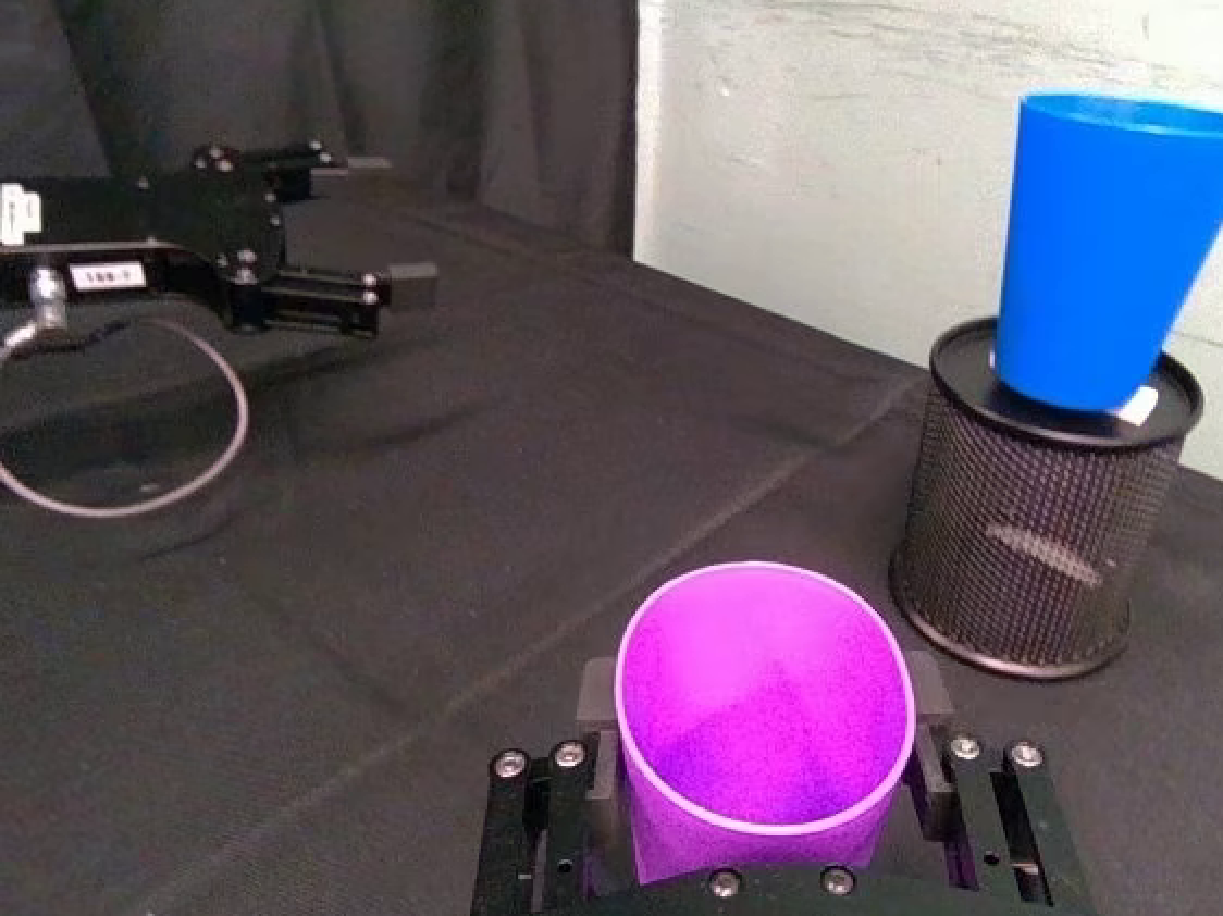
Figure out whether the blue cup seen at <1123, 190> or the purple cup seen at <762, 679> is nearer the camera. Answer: purple cup
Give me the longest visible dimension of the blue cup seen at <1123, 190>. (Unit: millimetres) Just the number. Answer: 90
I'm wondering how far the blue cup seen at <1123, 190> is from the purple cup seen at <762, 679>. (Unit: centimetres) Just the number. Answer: 14.8
